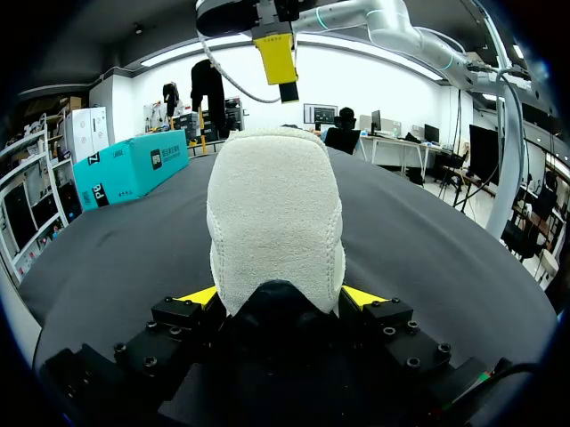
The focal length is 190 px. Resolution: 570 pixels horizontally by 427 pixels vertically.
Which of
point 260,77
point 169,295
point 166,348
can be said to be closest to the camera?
point 166,348

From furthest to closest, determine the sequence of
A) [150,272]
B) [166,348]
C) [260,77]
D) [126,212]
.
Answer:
[260,77], [126,212], [150,272], [166,348]

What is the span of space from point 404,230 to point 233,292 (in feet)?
0.733

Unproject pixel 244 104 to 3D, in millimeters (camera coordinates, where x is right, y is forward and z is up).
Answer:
(-646, 2660, 1882)

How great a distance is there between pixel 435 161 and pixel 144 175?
498.2 centimetres

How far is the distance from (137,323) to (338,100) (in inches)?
143.11

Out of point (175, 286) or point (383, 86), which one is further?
point (383, 86)

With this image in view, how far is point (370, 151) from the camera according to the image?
3.019 meters

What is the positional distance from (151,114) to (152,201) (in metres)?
3.563

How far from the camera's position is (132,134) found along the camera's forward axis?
2440 millimetres

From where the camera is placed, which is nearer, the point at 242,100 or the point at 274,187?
the point at 274,187

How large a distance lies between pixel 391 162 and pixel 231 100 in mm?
3361

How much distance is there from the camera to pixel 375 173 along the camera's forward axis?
45.5 cm

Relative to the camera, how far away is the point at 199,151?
3004 millimetres

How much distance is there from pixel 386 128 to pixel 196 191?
3.820m

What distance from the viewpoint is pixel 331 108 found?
2779 millimetres

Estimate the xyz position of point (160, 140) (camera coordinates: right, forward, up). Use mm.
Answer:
(-382, 459, 240)

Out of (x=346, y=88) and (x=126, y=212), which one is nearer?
(x=126, y=212)

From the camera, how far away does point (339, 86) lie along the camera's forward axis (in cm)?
266.1

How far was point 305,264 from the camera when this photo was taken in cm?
7.8

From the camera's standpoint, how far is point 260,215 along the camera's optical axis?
0.076 metres

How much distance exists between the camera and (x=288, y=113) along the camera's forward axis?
2820 mm

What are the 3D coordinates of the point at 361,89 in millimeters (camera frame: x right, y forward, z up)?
(1452, 2695, 2412)
